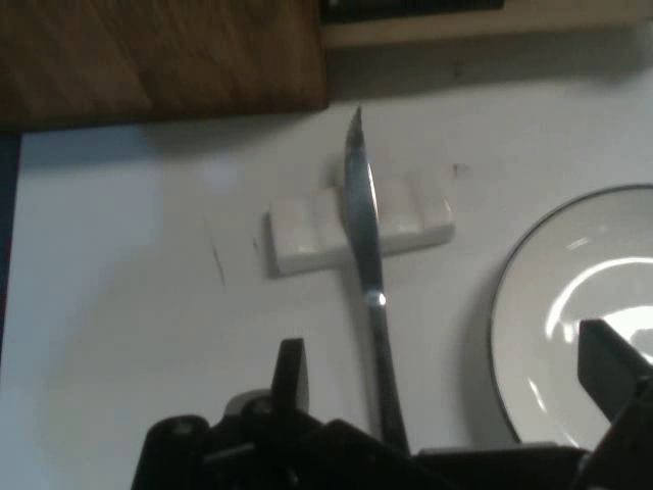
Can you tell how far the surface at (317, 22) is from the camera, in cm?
34.2 cm
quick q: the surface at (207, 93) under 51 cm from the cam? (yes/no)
yes
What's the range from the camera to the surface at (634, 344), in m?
0.333 m
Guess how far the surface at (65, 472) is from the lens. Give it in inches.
12.9 in
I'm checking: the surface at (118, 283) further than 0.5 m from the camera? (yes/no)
no
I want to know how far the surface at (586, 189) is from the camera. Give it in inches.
14.7 in
